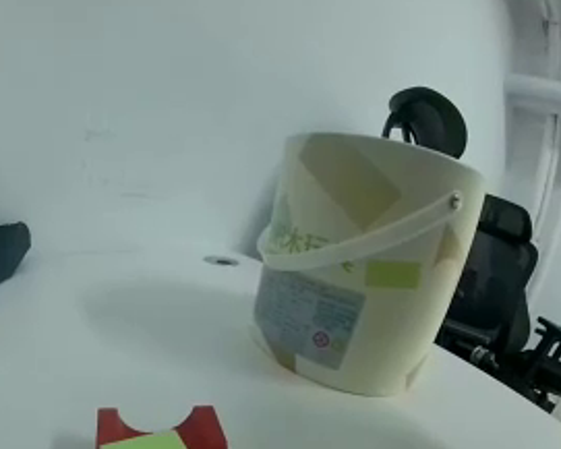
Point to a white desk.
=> (5, 410)
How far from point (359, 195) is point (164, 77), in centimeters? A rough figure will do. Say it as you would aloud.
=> forty-six centimetres
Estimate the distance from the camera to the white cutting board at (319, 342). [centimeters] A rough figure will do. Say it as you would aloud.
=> not visible
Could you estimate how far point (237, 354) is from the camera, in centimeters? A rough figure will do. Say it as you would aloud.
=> twenty-five centimetres
